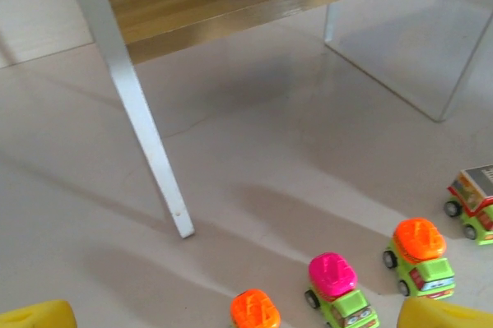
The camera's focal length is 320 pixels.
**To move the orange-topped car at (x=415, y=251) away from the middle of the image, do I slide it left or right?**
right

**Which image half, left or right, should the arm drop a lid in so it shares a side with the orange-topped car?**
right

